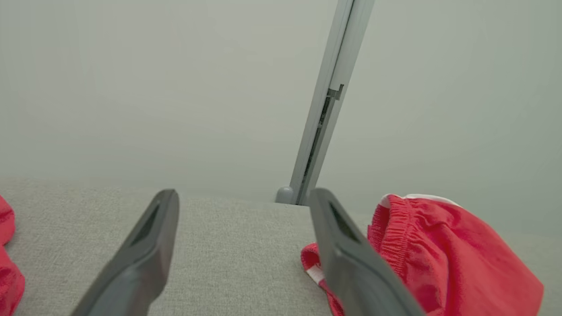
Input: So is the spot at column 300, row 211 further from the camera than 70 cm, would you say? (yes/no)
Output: No
